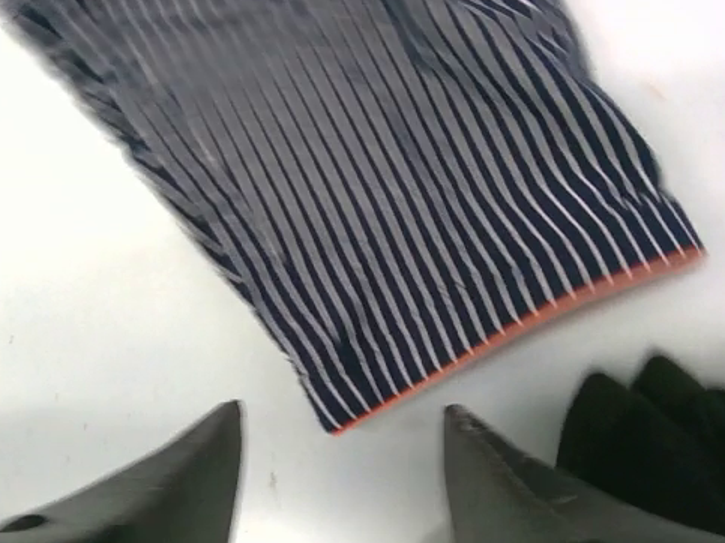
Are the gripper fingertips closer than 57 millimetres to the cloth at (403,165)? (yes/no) No
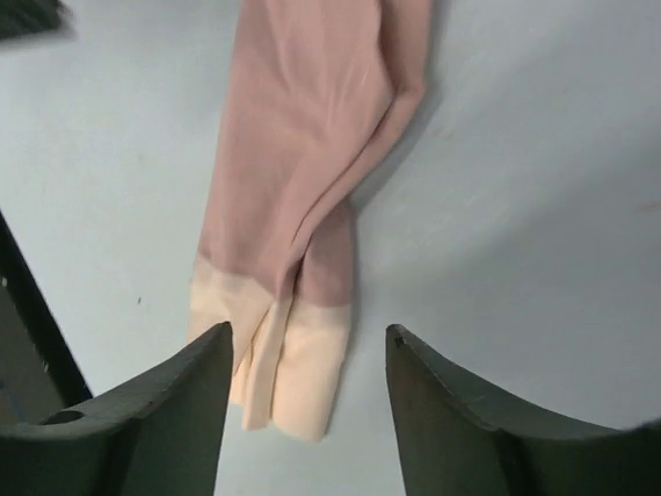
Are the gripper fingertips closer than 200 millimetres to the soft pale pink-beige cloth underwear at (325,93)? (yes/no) Yes
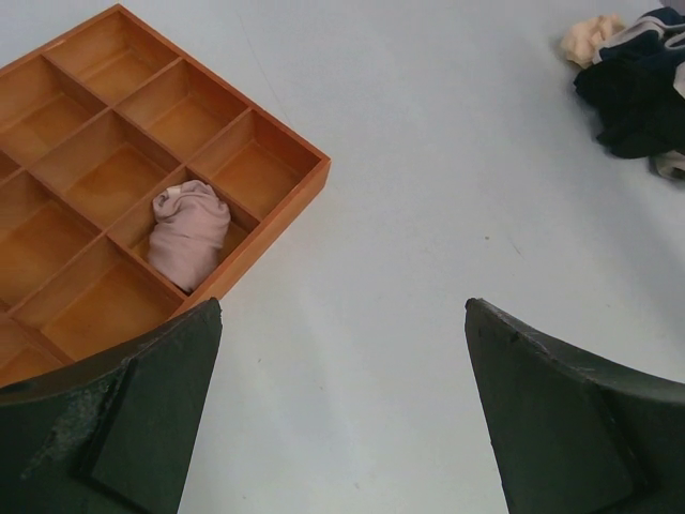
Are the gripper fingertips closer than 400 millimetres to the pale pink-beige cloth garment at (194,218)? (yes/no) Yes
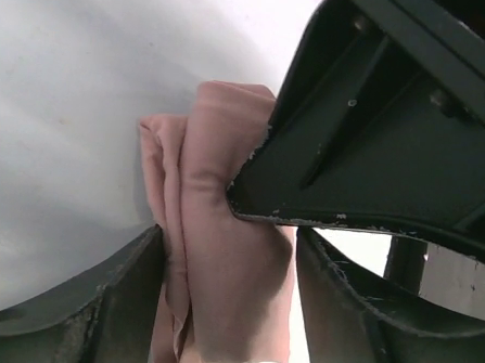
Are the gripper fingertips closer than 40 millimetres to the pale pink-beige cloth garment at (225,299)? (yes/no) Yes
